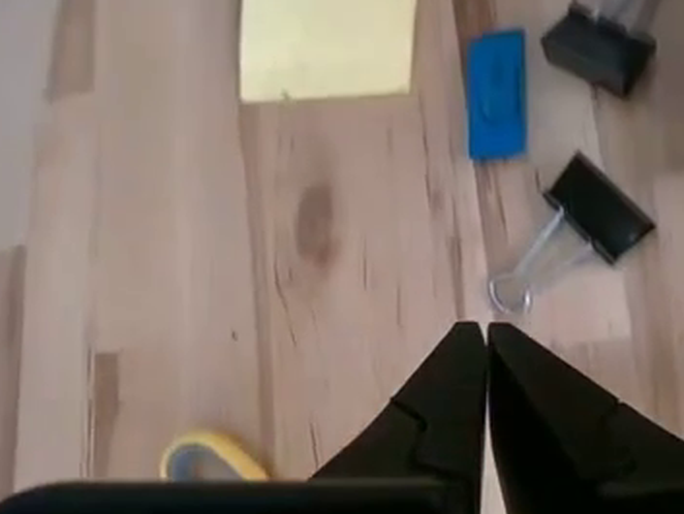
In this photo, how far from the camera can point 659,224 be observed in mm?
188

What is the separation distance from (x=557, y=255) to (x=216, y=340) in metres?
0.14

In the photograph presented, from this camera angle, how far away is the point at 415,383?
3.13 inches

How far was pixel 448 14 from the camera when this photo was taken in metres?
0.24

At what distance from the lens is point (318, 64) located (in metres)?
0.26

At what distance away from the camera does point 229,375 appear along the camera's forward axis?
0.25m

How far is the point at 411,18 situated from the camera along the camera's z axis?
0.24m

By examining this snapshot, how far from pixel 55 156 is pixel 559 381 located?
11.86 inches

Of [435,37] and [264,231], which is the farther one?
[264,231]

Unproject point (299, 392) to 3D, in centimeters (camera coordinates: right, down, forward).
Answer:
(-1.5, 5.0, 23.8)

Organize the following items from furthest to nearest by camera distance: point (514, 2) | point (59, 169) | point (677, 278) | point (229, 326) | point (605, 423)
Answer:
point (59, 169), point (229, 326), point (514, 2), point (677, 278), point (605, 423)

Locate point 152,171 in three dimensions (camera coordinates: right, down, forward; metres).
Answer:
(-0.082, -0.038, 0.291)

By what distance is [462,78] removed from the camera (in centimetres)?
22.9

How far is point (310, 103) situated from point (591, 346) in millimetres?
145

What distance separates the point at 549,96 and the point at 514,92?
0.042 feet

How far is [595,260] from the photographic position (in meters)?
0.20

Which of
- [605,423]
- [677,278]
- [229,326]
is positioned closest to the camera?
[605,423]

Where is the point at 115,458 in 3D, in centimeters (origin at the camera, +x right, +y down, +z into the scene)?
(-9.0, 8.2, 27.2)

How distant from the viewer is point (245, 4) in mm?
273

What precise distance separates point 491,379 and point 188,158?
0.732 feet

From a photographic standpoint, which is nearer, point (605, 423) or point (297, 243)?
point (605, 423)

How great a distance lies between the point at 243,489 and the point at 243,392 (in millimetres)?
218

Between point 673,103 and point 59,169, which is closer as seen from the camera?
point 673,103
